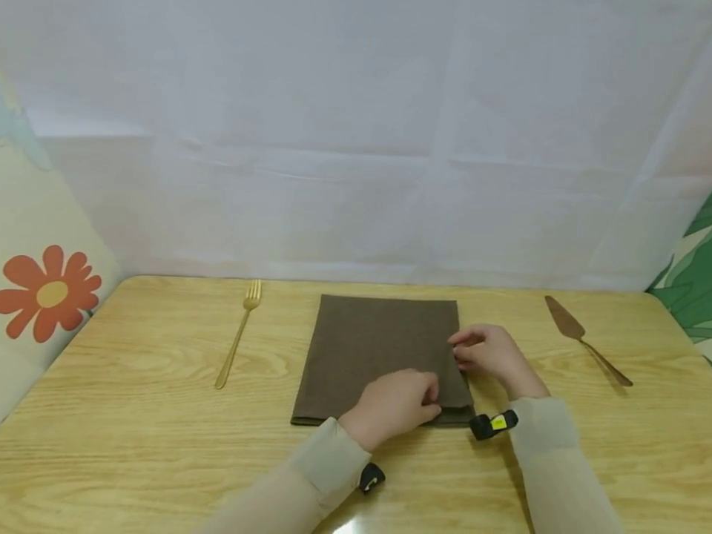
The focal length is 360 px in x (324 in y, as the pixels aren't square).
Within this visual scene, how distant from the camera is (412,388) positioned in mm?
414

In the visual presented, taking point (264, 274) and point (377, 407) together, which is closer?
point (377, 407)

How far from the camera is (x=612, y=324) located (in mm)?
596

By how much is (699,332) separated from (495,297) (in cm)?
35.3

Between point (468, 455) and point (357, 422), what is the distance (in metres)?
0.18

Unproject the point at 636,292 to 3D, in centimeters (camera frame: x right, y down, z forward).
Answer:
(56.3, 5.7, 64.7)

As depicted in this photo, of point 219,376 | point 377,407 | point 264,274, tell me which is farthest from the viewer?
point 264,274

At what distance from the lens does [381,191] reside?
547 mm

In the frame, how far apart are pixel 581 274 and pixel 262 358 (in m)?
0.59

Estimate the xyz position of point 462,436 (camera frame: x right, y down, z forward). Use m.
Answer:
(0.140, 0.247, 0.461)

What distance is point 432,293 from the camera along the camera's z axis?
648mm

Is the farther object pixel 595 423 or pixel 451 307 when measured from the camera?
pixel 451 307

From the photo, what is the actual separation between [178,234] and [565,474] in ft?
2.09

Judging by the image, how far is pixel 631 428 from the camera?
17.70 inches

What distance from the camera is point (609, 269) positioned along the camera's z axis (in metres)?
0.62

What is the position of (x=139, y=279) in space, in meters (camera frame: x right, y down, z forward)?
(-0.366, 0.024, 0.691)

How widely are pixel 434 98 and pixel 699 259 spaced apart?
0.56 meters

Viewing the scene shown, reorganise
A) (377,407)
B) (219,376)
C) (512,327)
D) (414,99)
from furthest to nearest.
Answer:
1. (512,327)
2. (219,376)
3. (414,99)
4. (377,407)

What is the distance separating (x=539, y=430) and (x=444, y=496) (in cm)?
14.3

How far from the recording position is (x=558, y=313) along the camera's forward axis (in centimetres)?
61.6

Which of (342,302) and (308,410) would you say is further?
(342,302)

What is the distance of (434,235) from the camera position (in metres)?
0.59

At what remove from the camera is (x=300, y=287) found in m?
0.68
